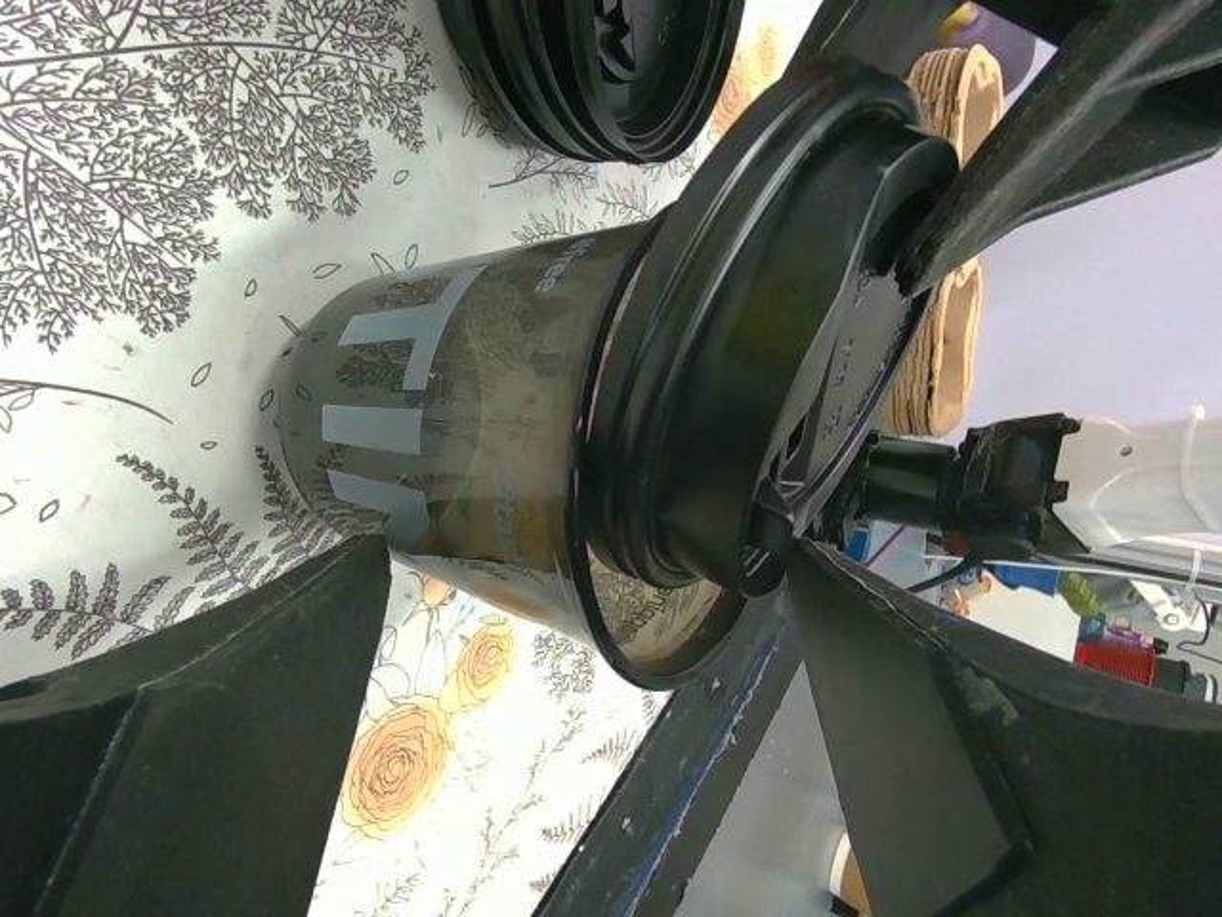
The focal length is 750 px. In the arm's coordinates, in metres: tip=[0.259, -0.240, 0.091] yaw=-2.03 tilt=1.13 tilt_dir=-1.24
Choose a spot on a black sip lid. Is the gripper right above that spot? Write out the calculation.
Black sip lid: pixel (600, 81)
Spot straight below the gripper: (589, 555)
Gap right in the picture ~ 0.036 m
Gap up in the picture ~ 0.100 m
Picture right, in the arm's axes = (cos(yaw), sin(yaw)) = (cos(-2.03), sin(-2.03)) = (-0.443, -0.896)
Picture up, in the arm's axes = (-sin(yaw), cos(yaw)) = (0.896, -0.443)
Move = gap right * picture right + gap up * picture up = 0.036 * (-0.443, -0.896) + 0.100 * (0.896, -0.443) = (0.074, -0.077) m
New position = tip + move = (0.259, -0.240) + (0.074, -0.077) = (0.333, -0.317) m
Distance to move = sqrt(0.074**2 + (-0.077)**2) = 0.107 m
Lined up (within 0.02 m)? 0.107 >= 0.02, so no
